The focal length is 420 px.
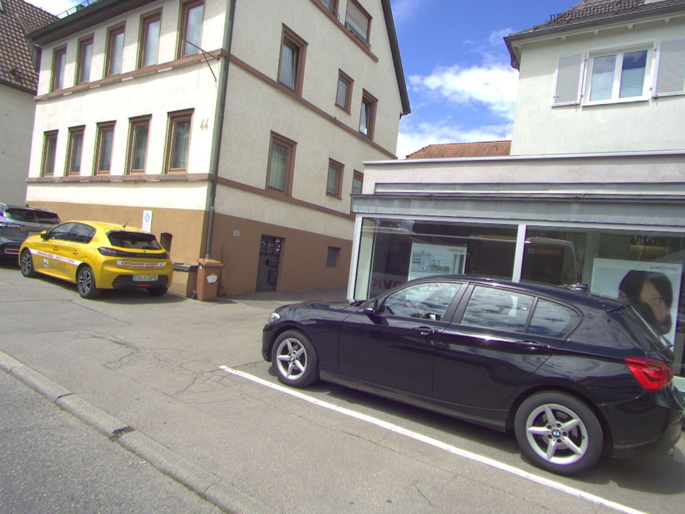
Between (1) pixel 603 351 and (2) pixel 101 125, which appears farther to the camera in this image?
(2) pixel 101 125

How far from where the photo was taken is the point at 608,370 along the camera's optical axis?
10.1ft

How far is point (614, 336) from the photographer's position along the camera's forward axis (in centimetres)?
319

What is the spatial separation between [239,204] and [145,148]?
3750 mm

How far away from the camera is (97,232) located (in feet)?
28.5

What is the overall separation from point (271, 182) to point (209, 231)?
2.92 m

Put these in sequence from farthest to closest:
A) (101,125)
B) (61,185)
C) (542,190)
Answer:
1. (61,185)
2. (101,125)
3. (542,190)

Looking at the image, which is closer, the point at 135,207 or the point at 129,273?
the point at 129,273

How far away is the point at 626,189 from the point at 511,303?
8.14ft

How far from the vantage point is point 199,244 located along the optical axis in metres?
10.2

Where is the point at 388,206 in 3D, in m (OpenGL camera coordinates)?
(0.72, 0.75, -6.59)

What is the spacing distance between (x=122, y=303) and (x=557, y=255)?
10.3 m

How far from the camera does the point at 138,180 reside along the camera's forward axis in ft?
39.0

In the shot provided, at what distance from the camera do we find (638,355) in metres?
3.08

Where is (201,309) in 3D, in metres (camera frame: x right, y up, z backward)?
(-2.93, -1.05, -8.87)

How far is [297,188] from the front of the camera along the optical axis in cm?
1286

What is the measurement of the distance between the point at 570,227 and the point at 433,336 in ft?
9.05

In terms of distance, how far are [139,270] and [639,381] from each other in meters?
8.52

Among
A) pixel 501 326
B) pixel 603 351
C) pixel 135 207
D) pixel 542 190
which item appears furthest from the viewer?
pixel 135 207

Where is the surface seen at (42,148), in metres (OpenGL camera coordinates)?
(-10.67, 3.69, -15.49)

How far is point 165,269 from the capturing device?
9256mm

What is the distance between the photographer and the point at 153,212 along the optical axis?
37.2 ft

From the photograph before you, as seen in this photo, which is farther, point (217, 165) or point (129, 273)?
point (217, 165)
